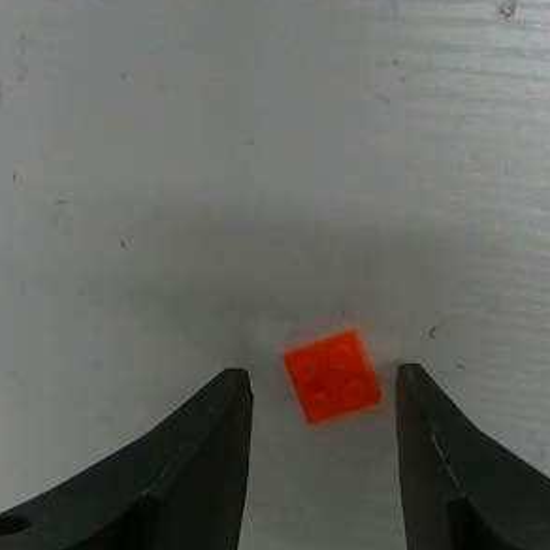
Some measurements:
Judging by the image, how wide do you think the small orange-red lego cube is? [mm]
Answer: About 17 mm.
